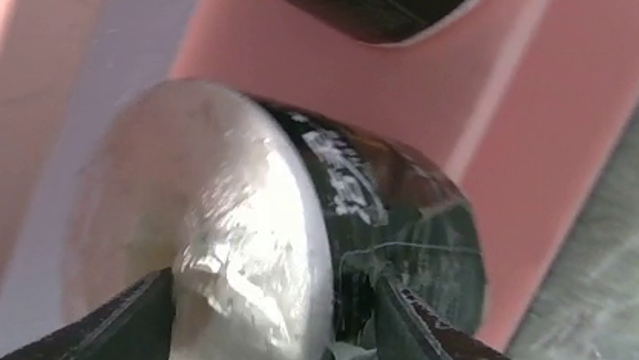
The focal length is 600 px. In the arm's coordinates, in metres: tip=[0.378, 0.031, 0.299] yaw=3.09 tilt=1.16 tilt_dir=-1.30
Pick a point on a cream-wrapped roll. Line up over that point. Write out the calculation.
Cream-wrapped roll: at (196, 187)
Going straight down, the gripper lands at: (274, 286)
Offset right in the image ≈ -0.014 m
Offset up in the image ≈ 0.024 m
Image right, in the arm's axes = (cos(yaw), sin(yaw)) = (cos(3.09), sin(3.09)) = (-0.999, 0.052)
Image up, in the arm's axes = (-sin(yaw), cos(yaw)) = (-0.052, -0.999)
Move = offset right × image right + offset up × image up = -0.014 × (-0.999, 0.052) + 0.024 × (-0.052, -0.999) = (0.013, -0.025) m
Goal = tip + move = (0.378, 0.031) + (0.013, -0.025) = (0.391, 0.006) m
Length of the move = √(0.013² + (-0.025)²) = 0.028 m
Lined up to begin with (within 0.02 m)? 0.028 ≥ 0.02, so no
